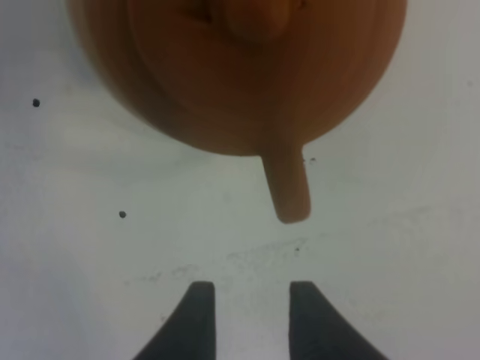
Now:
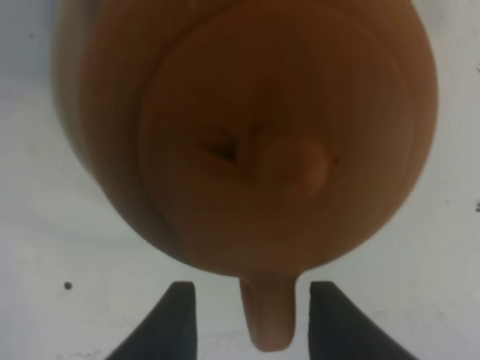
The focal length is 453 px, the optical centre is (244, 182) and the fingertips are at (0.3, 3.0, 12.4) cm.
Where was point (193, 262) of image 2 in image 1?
[208, 144]
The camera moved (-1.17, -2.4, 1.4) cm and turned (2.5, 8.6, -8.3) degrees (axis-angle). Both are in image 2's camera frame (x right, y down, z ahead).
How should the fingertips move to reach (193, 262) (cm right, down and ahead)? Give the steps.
Match in image 1: (208, 144)
Lens distortion: small
Without the rotation = (208, 144) rotated by (-2.5, -8.6, 8.3) degrees = (143, 153)
Parallax in y = 153 - 262 = -109 px
Pixels from centre = 153 - 182 = -29 px
Depth = (focal length × move down - pixels from centre × move ahead) / parallax = (453 × (-2.4) - (-29) × 1.4) / (-109) = (-1087.2 - (-40.6)) / (-109) = -1046.6 / (-109) = 9.6 cm
Right of the camera = (x - centre x) × depth / focal length = (193 - 244) × 9.6 / 453 = -1.1 cm
Down from the camera = (y - centre y) × depth / focal length = (262 - 182) × 9.6 / 453 = 1.7 cm
From the fingertips = (right, down, depth) - fingertips = (-1.1, 1.7, 9.6) - (0.3, 3.0, 12.4) = (-1.4, -1.3, -2.8) cm
Between the fingers? no
